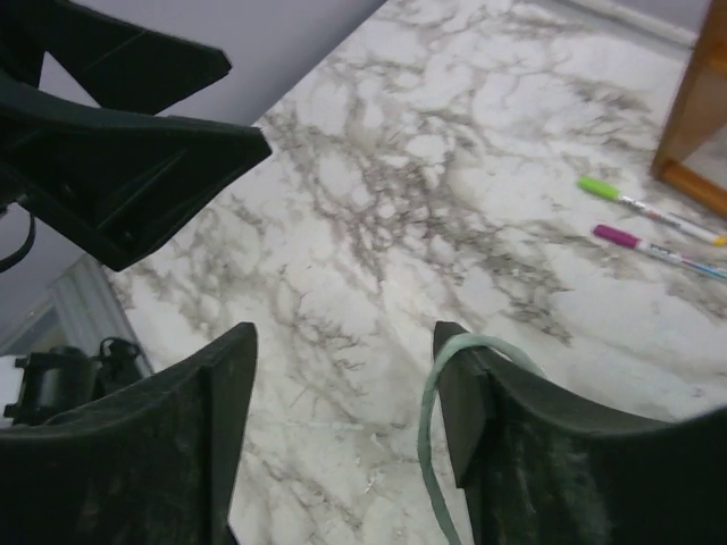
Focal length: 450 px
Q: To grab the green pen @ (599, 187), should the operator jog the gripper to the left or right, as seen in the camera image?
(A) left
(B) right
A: (B)
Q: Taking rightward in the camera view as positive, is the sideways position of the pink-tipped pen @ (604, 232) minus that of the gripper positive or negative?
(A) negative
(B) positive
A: (B)
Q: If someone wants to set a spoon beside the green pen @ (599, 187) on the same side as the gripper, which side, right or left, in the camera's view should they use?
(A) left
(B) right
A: (A)
